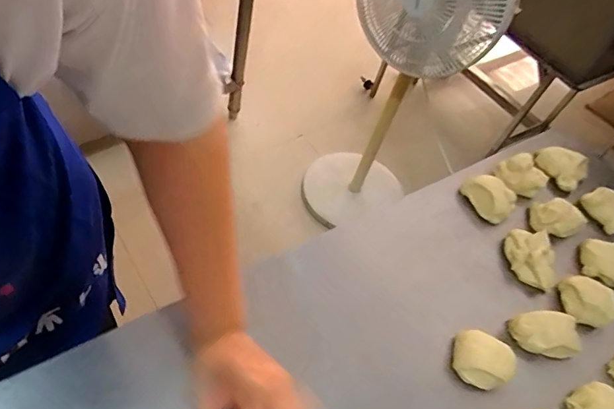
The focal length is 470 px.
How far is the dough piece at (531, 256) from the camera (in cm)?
59.4
